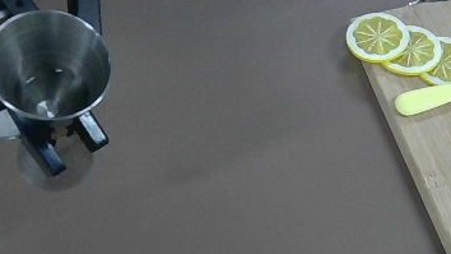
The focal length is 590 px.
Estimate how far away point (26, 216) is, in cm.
48.5
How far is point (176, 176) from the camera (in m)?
0.505
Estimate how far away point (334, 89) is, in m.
0.549
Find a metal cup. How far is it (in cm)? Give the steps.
Position in the image: (46, 56)
Edge pixels: (47, 10), (47, 120)
Size in the image = 120 - 10 = 110 px
Actual size ≈ 4.8 cm
Distance from the camera = focal length × actual size / size in the image = 590 × 4.8 / 110 = 25.7 cm
